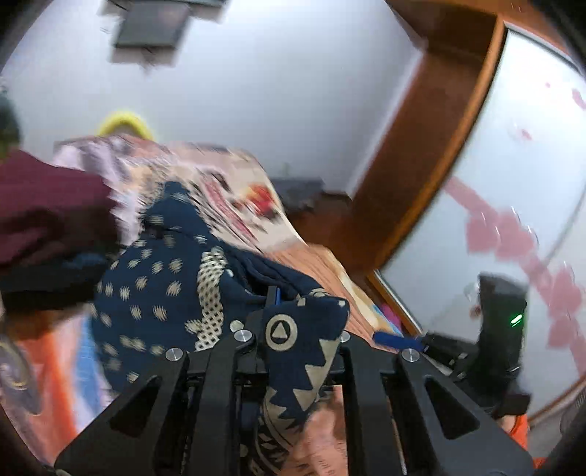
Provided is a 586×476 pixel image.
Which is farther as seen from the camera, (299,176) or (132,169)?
(299,176)

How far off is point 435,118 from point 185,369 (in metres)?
2.117

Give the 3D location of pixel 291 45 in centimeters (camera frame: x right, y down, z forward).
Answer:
(-0.8, -121.3, 104.4)

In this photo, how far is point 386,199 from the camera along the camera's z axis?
73.97 inches

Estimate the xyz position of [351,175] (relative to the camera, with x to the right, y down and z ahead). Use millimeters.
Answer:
(590, -615, 2172)

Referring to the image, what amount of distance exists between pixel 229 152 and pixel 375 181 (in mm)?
1614

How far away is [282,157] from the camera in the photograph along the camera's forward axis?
65.42 inches

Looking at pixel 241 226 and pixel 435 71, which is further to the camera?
pixel 435 71

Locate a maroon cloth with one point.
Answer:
(44, 205)

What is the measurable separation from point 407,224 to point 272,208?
0.808m

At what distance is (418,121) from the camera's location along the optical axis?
1.563m

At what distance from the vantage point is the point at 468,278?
0.834m

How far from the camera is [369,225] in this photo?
2.035m

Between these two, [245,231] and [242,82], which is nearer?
[245,231]

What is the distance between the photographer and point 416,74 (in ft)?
4.848

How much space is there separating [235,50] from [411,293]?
1740mm

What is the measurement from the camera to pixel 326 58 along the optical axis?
1196mm

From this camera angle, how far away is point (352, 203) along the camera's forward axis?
7.323ft
